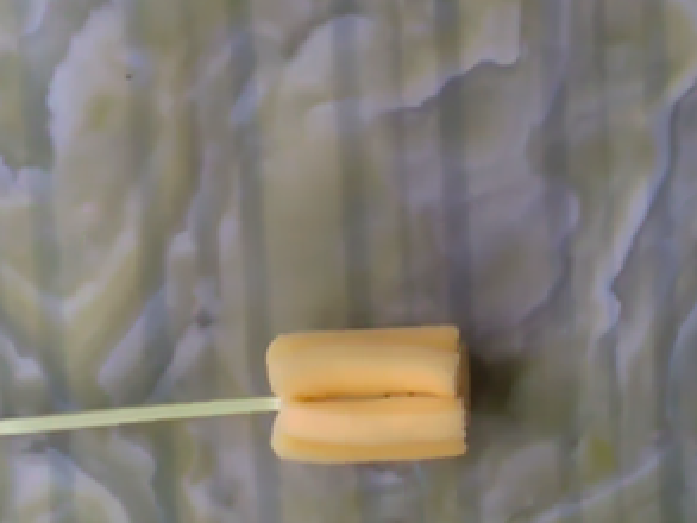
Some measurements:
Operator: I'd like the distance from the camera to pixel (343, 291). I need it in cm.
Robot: ~41.8cm.
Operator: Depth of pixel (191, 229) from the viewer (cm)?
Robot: ~42.3cm.
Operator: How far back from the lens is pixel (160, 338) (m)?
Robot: ~0.426m.
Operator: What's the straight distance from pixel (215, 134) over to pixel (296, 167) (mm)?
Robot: ~33mm.
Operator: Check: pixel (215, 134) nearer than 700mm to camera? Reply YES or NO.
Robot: YES.
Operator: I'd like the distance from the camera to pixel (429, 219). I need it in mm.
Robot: ~413mm.
